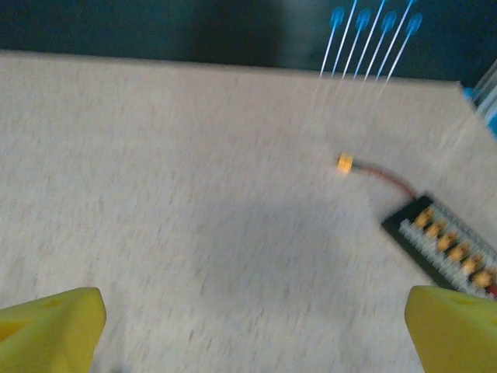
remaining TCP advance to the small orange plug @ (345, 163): 0.268 m
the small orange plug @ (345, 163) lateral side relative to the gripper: Right
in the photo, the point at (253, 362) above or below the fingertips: Below
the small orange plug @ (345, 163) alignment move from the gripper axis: 0.111 m to the right and 0.059 m down
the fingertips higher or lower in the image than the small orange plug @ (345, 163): Lower
